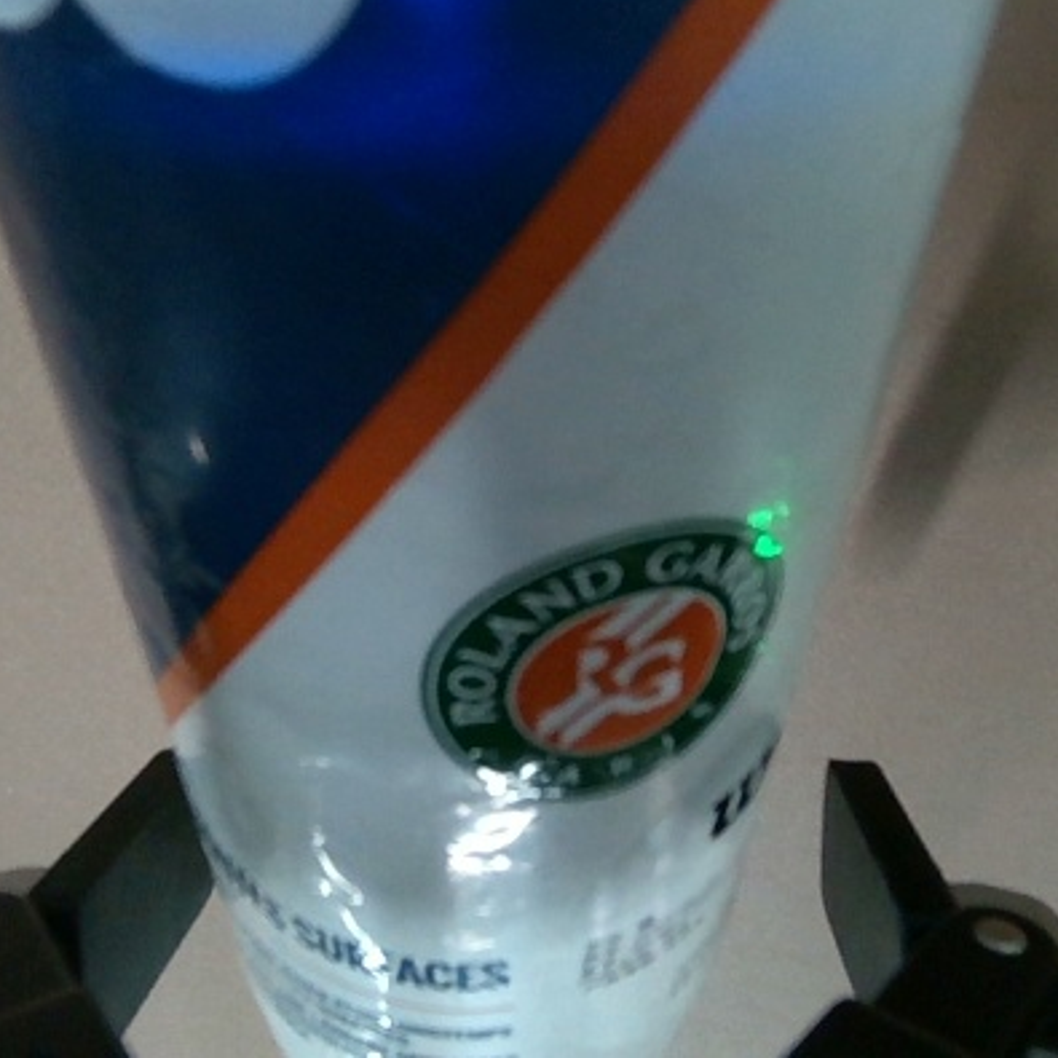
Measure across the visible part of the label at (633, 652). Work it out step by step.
Real span: about 2.8 cm
Edges: (437, 736), (777, 592)
Apparent span = sqrt((777 - 437)^2 + (736 - 592)^2) = 369 px
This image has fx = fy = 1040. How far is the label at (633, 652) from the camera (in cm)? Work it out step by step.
Depth = focal length * real span / apparent span = 1040 * 2.8 / 369 = 7.9 cm
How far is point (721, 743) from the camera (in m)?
0.090
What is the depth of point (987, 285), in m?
0.134
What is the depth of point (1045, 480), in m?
0.155
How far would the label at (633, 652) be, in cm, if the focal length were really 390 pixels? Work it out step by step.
Depth = focal length * real span / apparent span = 390 * 2.8 / 369 = 3.0 cm
